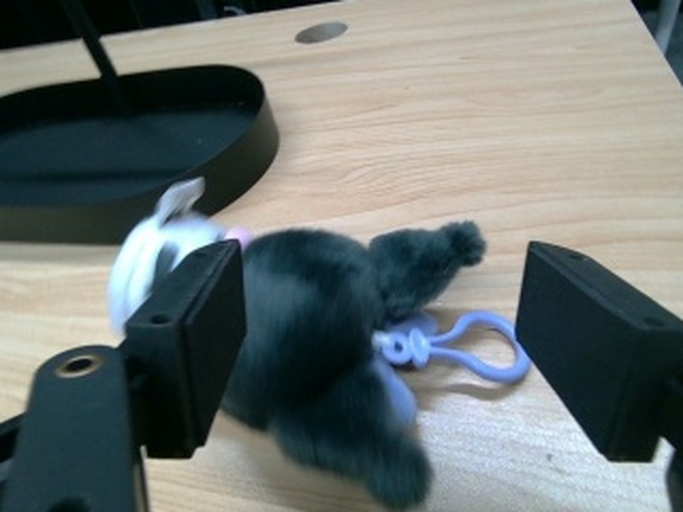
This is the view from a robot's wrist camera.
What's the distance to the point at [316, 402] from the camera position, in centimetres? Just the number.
13.1
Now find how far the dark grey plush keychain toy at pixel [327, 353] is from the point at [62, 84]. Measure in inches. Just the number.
14.6
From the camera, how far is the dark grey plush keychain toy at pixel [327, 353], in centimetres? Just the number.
13.2
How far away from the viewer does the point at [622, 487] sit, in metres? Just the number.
0.126
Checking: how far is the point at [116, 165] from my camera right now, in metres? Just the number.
0.315
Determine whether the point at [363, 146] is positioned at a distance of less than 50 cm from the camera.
Yes
